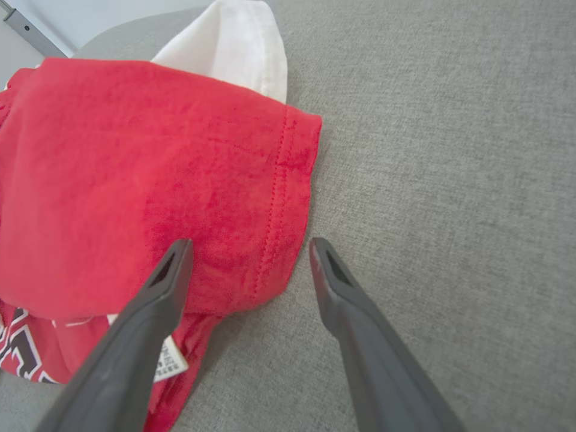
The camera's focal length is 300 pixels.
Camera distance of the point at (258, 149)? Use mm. approx. 124 mm
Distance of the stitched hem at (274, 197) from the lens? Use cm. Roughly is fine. approx. 12 cm
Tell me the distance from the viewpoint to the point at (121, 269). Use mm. approx. 113 mm
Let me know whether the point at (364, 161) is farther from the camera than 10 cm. yes
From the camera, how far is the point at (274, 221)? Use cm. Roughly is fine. approx. 12 cm
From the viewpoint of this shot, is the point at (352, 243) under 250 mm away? yes
